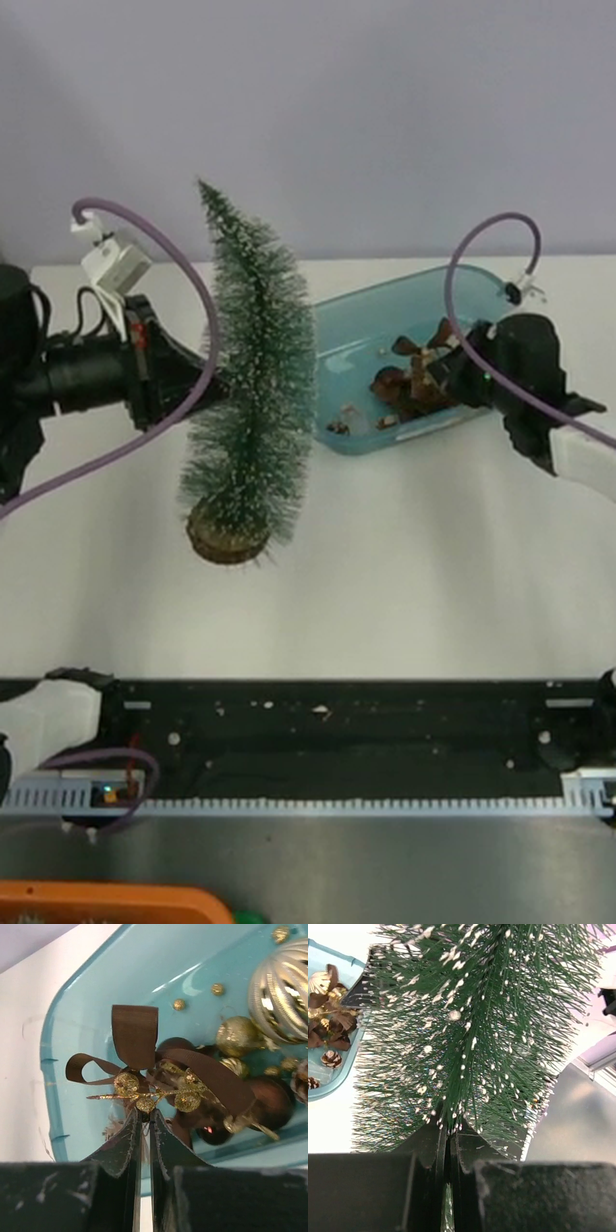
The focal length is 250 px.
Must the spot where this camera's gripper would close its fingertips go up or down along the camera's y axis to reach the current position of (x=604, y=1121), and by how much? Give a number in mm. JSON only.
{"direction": "down", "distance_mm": 124}

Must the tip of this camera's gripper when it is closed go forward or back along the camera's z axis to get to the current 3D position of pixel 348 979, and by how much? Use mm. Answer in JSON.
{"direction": "forward", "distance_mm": 435}

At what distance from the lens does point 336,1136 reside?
1.527 feet

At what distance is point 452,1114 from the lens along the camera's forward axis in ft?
0.389

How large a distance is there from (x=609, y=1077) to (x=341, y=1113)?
937 millimetres

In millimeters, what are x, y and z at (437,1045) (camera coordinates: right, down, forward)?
(-12, -16, 127)

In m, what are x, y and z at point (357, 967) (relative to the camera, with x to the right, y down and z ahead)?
(-0.246, -0.261, 0.574)

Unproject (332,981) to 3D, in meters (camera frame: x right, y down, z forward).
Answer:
(-0.280, -0.209, 0.523)

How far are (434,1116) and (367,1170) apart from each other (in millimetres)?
86

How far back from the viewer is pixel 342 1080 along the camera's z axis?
0.437 meters

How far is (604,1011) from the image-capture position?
433mm

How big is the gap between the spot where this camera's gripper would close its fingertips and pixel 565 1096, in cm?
75.0

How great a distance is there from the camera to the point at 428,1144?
0.280 ft

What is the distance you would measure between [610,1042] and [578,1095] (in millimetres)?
214

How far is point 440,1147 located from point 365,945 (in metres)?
0.810

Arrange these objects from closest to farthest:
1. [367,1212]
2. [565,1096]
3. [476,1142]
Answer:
[367,1212], [476,1142], [565,1096]

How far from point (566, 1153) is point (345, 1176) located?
30.25 inches

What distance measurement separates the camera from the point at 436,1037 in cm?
12.6

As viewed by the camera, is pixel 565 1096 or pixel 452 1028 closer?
pixel 452 1028

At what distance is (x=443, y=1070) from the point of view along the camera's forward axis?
12.9 cm

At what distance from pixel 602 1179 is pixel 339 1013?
590mm

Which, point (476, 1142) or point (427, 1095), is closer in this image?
point (476, 1142)

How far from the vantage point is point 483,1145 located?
8.6cm

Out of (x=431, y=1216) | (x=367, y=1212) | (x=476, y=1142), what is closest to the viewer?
(x=367, y=1212)

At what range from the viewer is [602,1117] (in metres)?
0.852

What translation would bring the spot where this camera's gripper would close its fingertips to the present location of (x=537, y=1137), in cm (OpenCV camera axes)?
(21.3, 14.1, 54.1)

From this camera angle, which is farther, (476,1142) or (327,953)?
(327,953)
